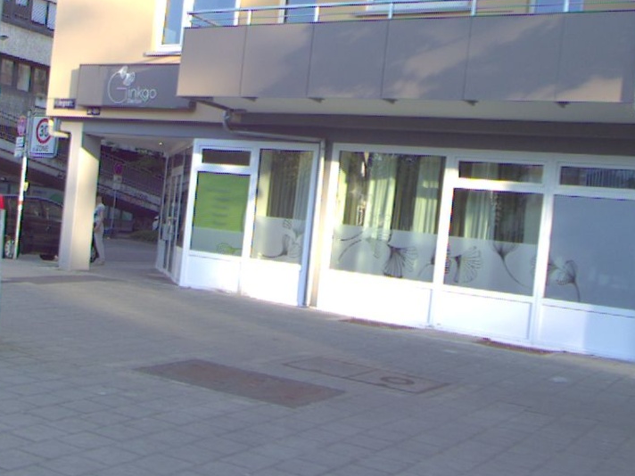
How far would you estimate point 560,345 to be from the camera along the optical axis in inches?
483

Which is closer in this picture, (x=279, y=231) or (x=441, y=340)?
(x=441, y=340)

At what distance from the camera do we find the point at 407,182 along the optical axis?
1399 cm

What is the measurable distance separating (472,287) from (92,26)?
878 centimetres

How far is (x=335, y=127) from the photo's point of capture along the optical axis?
1395cm

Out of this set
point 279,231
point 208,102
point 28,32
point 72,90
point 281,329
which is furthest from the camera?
point 28,32

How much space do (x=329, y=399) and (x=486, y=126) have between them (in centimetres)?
641

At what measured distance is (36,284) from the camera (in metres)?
13.8

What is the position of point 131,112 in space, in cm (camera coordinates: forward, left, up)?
(1601, 342, 221)

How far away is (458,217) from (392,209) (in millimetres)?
1129

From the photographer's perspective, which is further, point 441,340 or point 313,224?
point 313,224

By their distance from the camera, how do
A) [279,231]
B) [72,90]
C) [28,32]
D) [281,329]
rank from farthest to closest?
[28,32], [72,90], [279,231], [281,329]

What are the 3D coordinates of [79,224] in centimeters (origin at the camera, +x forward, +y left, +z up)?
(1700, 467, 25)

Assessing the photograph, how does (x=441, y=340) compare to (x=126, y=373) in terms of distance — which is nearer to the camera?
(x=126, y=373)

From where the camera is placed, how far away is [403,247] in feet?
44.1

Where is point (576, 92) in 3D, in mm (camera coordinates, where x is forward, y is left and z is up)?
(10492, -3009, 1638)

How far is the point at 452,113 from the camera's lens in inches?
492

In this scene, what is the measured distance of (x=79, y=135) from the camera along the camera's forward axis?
16.9m

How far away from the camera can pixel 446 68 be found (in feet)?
37.2

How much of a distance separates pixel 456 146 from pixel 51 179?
33.0 meters

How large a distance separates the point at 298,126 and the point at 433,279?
128 inches

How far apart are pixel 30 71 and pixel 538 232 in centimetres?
4255

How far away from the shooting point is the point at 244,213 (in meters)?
15.0
